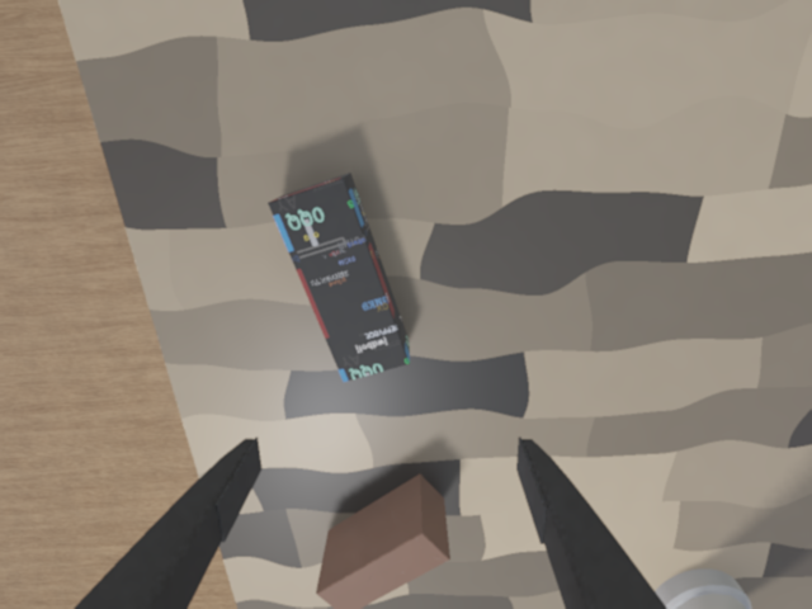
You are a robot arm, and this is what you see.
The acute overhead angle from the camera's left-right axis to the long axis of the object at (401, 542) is 38°.
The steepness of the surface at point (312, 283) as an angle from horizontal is 0°.
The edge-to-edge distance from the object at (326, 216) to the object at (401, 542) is 128 millimetres.
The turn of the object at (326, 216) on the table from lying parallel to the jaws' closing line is 74°.
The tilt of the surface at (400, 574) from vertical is 90°.
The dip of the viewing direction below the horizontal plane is 69°.
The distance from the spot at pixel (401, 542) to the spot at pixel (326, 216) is 254 millimetres.
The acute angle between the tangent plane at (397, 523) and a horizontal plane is 90°.
